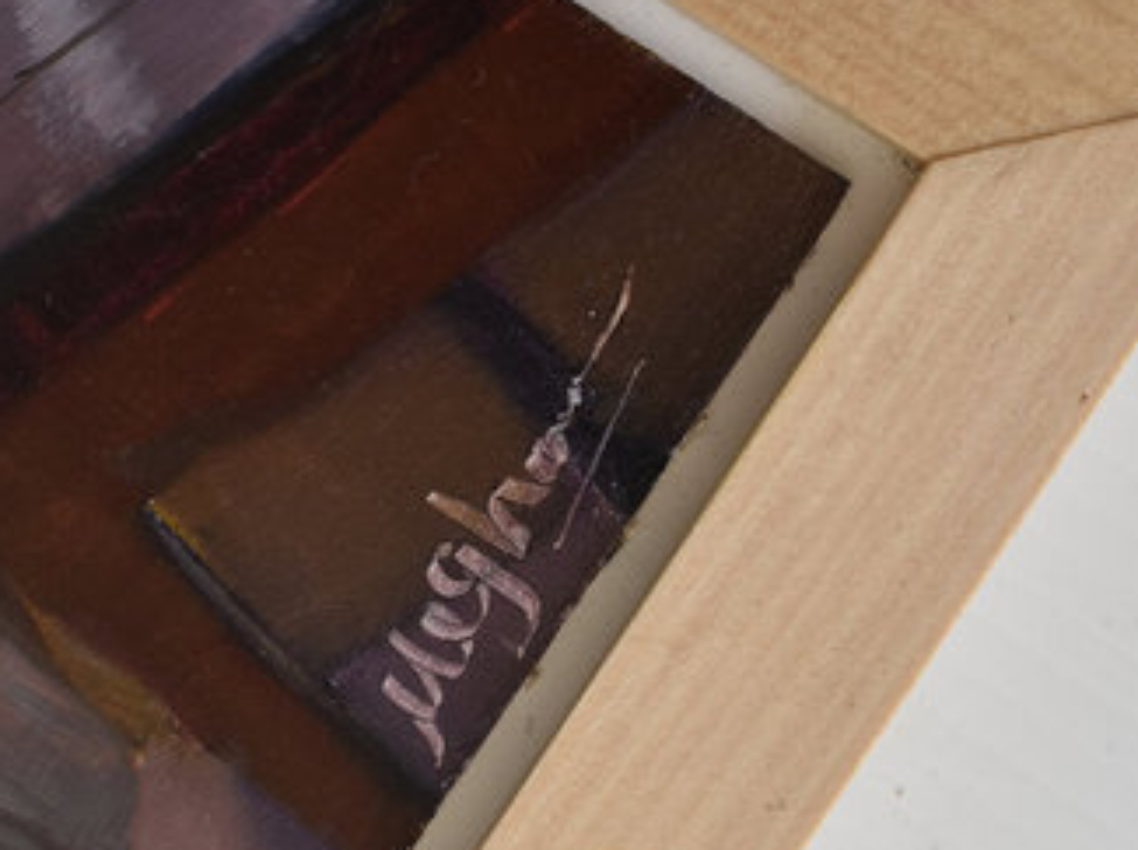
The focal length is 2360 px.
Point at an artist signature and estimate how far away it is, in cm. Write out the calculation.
Location: (495, 557)
Edge pixels: (407, 718), (632, 274)
Size in pixels = √((632 − 407)² + (718 − 274)²) = 498 px
True size ≈ 4.5 cm
Depth = focal length × true size ÷ size in pixels = 2360 × 4.5 ÷ 498 = 21.3 cm
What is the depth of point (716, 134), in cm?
20.9
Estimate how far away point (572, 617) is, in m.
0.21
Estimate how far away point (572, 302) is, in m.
0.21
